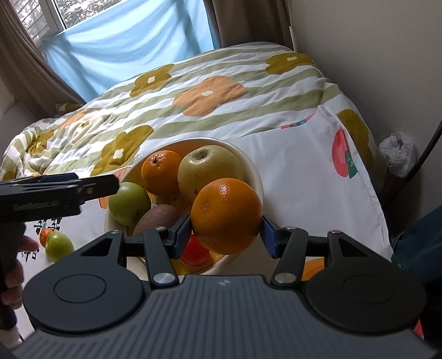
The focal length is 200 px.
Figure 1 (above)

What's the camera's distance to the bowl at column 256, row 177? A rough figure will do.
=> 22 centimetres
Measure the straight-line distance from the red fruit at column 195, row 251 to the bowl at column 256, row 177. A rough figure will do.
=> 10 centimetres
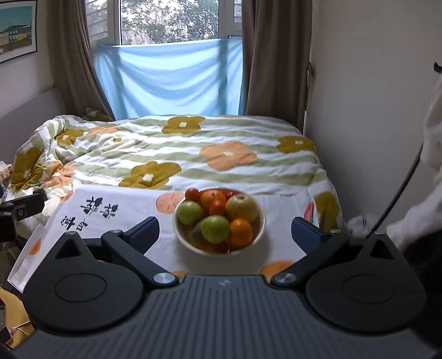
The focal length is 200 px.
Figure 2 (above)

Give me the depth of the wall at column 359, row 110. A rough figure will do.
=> 82 centimetres
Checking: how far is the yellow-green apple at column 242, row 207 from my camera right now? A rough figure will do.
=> 42 centimetres
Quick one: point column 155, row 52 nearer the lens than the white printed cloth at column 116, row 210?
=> no
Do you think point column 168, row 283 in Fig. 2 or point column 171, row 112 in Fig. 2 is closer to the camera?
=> point column 168, row 283 in Fig. 2
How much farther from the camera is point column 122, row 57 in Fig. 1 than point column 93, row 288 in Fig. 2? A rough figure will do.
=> 120 centimetres
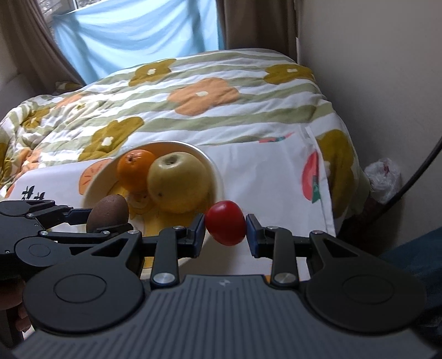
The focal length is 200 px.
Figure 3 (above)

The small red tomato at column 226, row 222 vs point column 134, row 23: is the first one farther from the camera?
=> no
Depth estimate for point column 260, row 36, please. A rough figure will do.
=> 114 centimetres
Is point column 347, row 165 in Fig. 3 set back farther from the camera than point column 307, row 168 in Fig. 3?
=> yes
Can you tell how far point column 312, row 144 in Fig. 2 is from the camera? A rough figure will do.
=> 114 centimetres
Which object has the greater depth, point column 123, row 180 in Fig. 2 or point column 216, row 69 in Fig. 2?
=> point column 216, row 69 in Fig. 2
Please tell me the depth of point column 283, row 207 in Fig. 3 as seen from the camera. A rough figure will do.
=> 24 centimetres
